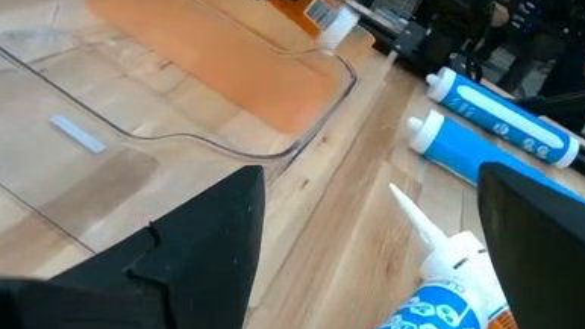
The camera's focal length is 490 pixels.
vertical fingertip jog to the white nozzle at 434,235 in wrist frame (m; positive means up): -0.16
the white nozzle at 434,235 lateral side relative to the gripper: right
the white nozzle at 434,235 depth (m): 0.35
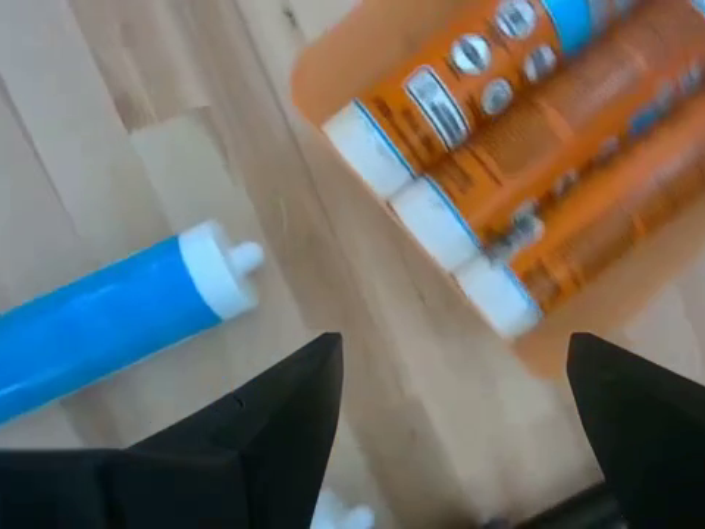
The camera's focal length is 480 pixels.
vertical fingertip jog to the tube at 16,362 in wrist frame (m; use signs: + is up): -0.06
the tube at 16,362 lateral side relative to the gripper: left
the white nozzle at 248,250 depth (m): 0.23
